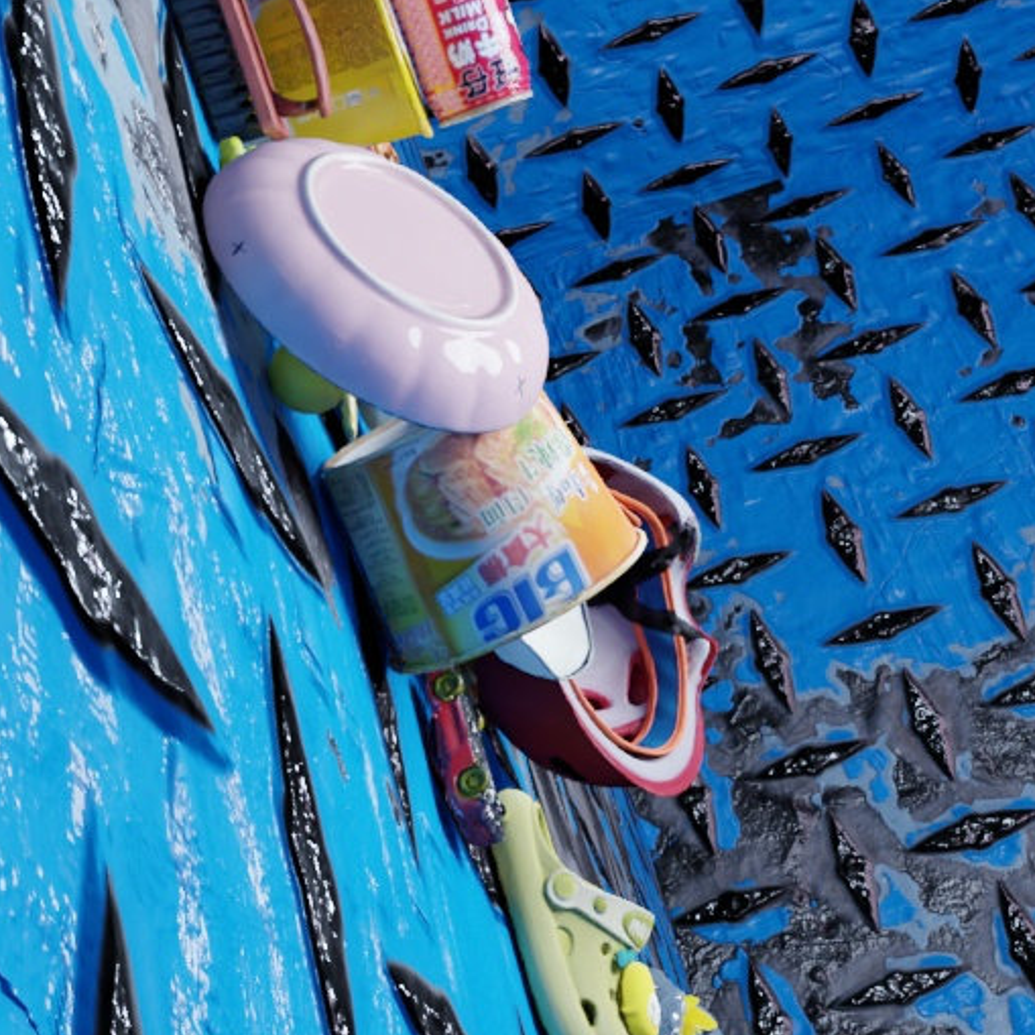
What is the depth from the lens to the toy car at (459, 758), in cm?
101.2
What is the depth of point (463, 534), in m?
0.909
